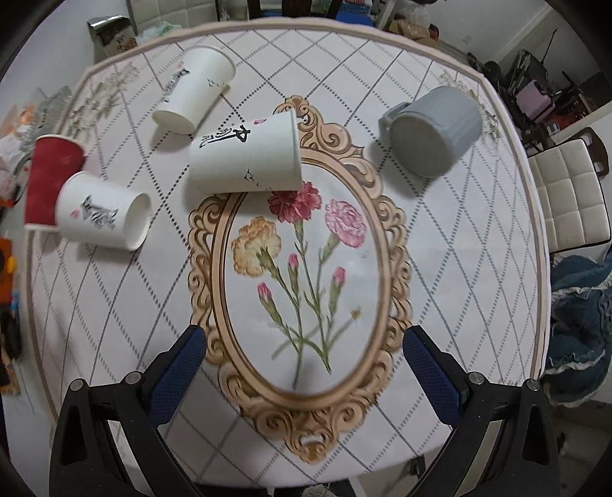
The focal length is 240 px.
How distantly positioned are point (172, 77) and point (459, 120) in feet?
0.95

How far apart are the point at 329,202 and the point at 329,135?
0.260 feet

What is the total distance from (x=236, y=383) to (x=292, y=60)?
0.39 meters

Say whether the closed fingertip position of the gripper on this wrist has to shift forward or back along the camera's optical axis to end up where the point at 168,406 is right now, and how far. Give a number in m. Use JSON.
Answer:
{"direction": "back", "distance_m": 0.065}

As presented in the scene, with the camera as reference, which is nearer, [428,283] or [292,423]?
[292,423]

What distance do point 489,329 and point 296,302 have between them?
25.7 centimetres

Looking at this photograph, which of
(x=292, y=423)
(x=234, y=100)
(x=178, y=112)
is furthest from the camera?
(x=234, y=100)

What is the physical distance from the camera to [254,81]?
0.736 ft

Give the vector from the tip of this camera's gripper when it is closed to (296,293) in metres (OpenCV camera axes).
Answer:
(-0.008, -0.007, 0.077)

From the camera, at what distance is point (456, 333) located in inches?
8.74

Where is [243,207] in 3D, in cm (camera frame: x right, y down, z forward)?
(-5.6, -4.8, 20.9)

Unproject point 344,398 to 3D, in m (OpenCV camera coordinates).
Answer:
(0.039, 0.136, 0.201)

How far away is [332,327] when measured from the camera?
0.21 metres

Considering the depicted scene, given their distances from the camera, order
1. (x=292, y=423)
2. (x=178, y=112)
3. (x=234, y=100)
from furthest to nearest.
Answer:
(x=234, y=100) → (x=292, y=423) → (x=178, y=112)

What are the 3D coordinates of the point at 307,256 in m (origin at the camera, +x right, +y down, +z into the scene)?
(0.003, -0.003, 0.210)

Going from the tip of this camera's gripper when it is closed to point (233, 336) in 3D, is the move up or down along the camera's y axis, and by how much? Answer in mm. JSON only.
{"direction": "down", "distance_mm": 32}

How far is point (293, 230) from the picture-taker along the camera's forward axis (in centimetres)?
21.1

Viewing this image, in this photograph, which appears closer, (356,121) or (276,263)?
(276,263)

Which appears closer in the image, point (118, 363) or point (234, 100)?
point (118, 363)

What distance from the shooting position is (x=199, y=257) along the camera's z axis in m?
0.20

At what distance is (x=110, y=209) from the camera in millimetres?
140

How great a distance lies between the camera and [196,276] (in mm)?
197

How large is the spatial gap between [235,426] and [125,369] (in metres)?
0.13

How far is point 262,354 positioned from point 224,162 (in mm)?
164

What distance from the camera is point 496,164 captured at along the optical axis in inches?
10.33

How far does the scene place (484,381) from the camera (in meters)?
0.06

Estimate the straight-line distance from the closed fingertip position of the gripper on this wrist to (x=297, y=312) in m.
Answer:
0.08
